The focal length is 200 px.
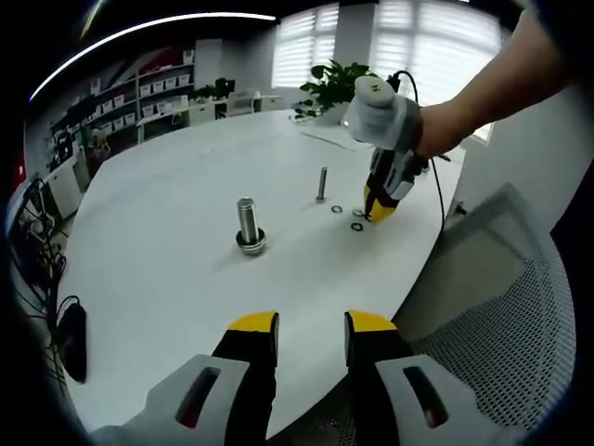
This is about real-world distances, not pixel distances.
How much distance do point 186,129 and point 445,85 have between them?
2.815 metres

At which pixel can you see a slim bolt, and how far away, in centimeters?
(321, 182), 30.8 centimeters

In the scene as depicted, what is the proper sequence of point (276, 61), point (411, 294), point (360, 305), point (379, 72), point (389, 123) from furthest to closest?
point (276, 61)
point (379, 72)
point (411, 294)
point (360, 305)
point (389, 123)

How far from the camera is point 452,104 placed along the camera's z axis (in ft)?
0.491

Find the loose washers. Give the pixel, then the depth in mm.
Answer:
(337,209), 321 mm

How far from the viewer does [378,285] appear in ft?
0.695

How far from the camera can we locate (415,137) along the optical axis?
7.20 inches

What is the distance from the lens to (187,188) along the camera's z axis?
13.56 inches

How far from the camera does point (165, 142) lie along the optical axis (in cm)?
64.1

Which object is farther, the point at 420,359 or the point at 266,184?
the point at 266,184

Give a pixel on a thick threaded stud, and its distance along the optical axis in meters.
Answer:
(248,220), 0.204 meters

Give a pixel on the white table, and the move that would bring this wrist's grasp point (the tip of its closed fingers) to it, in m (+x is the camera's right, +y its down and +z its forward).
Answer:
[167, 242], offset (-0.202, -0.027, 0.107)

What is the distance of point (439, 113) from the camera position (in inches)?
6.35

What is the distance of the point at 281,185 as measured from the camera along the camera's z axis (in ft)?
1.204

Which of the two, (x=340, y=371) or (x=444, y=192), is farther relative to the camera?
(x=444, y=192)

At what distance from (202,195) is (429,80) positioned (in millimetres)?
2885

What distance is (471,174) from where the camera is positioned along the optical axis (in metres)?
1.663

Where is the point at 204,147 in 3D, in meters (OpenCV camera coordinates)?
(-0.342, -0.258, 0.546)

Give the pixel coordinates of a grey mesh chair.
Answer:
(501,308)

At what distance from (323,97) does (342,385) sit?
1049 mm

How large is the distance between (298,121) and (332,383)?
1.028 m

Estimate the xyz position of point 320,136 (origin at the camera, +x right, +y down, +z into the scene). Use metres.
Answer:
(0.046, -0.336, 0.685)
